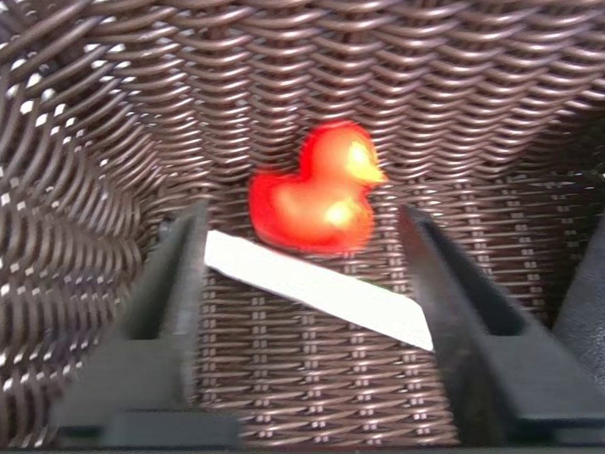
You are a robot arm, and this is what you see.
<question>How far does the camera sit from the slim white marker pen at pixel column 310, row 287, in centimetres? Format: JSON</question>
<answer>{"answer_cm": 17.1}</answer>
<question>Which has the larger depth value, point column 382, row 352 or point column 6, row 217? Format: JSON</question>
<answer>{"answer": "point column 382, row 352"}</answer>
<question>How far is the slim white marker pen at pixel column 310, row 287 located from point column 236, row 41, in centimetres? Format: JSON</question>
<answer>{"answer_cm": 9.8}</answer>
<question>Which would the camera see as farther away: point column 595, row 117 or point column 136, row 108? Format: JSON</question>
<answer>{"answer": "point column 595, row 117"}</answer>
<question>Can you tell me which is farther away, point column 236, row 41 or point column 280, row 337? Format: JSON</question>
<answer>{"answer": "point column 280, row 337"}</answer>
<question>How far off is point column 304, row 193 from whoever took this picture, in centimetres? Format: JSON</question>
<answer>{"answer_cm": 15.8}</answer>
